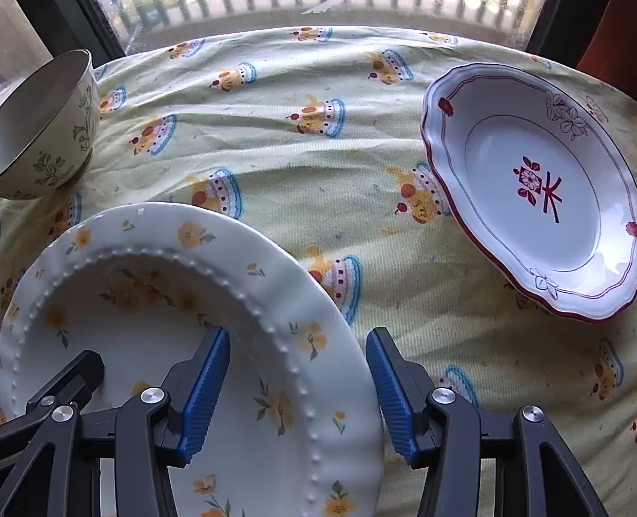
farther from lens, the surface at column 297, row 283 or the surface at column 452, row 139 = the surface at column 452, row 139
farther from lens, the surface at column 158, row 434 or the surface at column 486, row 26 = the surface at column 486, row 26
farther from lens, the surface at column 288, row 19 or the surface at column 96, row 123 = the surface at column 288, row 19
the surface at column 96, row 123 to the surface at column 486, row 26 straight line = 214.5 cm
the surface at column 198, row 477 range from camera = 11.2 cm
true distance the surface at column 198, row 477 to the surface at column 158, row 434 = 7.5 cm
